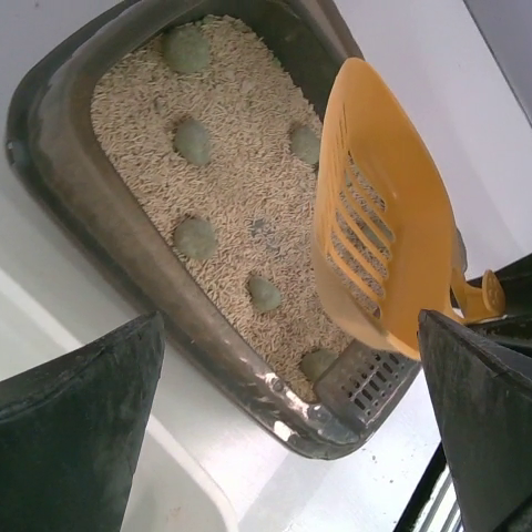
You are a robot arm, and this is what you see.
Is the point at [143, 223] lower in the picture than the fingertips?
No.
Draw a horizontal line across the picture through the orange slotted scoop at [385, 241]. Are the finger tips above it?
No.
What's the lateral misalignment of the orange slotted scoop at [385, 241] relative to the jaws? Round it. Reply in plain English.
Around 5 cm to the right.
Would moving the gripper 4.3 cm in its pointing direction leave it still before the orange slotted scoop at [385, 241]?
yes
